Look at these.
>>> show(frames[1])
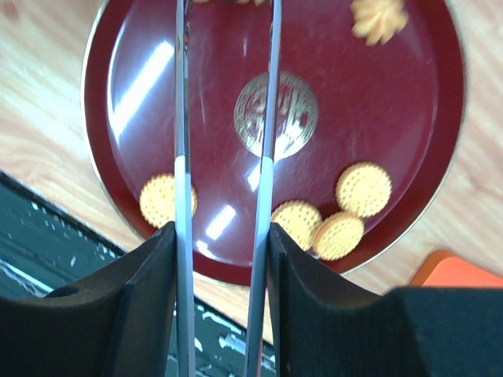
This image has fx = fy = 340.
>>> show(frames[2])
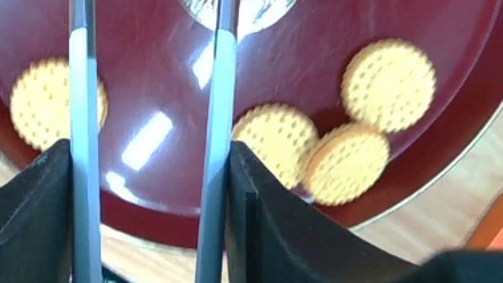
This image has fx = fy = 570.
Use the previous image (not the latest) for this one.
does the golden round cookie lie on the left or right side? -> right
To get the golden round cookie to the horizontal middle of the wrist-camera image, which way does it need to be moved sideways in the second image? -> left
